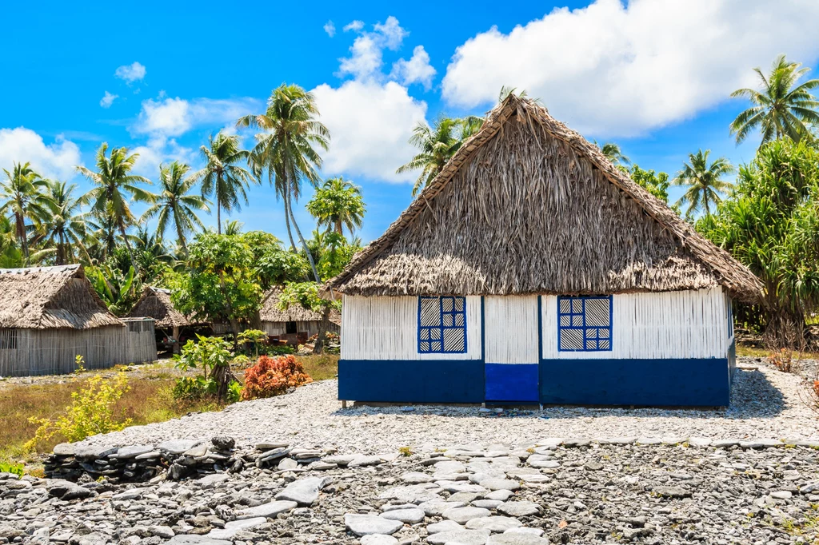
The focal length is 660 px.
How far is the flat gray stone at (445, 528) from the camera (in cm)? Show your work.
Edges: (427, 531), (462, 525)
Real size ≈ 32.4 cm
Apparent size = √((462 − 427)² + (531 − 525)²) = 36 px
Distance from the camera = focal length × real size / apparent size = 660 × 32.4 / 36 = 594.0 cm
